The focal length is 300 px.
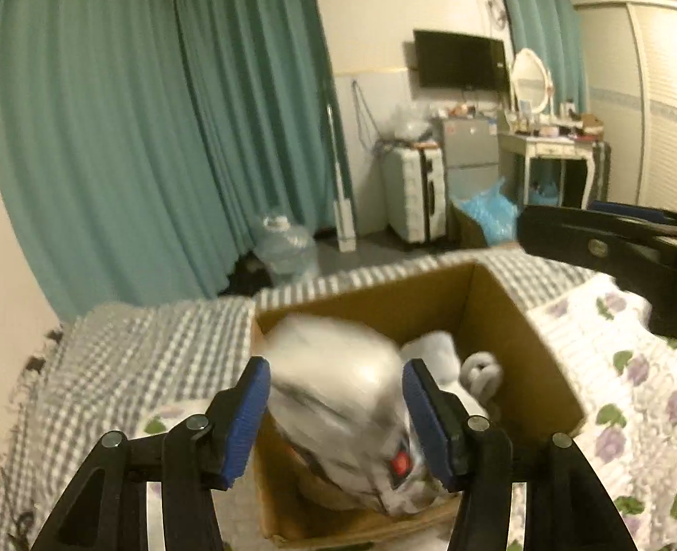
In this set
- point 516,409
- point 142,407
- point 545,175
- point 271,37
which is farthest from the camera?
point 545,175

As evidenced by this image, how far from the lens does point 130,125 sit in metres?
0.913

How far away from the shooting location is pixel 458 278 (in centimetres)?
27.7

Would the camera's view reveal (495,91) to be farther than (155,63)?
Yes

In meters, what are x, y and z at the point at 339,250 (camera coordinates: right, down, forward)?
(0.008, -0.169, 2.039)

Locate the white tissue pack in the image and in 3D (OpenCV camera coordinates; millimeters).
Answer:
[340, 399], at (1, 54, 124)

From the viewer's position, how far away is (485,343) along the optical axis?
0.269m

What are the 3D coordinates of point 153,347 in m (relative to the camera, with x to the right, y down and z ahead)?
(-0.284, 0.107, 0.393)

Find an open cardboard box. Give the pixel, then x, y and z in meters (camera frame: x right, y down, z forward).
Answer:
(548,365), at (0.159, 0.065, 0.180)

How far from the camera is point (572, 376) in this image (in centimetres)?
25.1

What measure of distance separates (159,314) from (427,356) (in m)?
0.465

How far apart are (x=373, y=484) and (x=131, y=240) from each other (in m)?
1.129

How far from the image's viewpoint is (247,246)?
212.1 centimetres

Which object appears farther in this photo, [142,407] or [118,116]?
[118,116]

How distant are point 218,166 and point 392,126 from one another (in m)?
1.171

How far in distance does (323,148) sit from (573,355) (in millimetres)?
1952

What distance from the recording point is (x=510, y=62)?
153.2cm

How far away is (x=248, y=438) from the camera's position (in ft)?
0.259

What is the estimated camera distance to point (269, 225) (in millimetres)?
1457
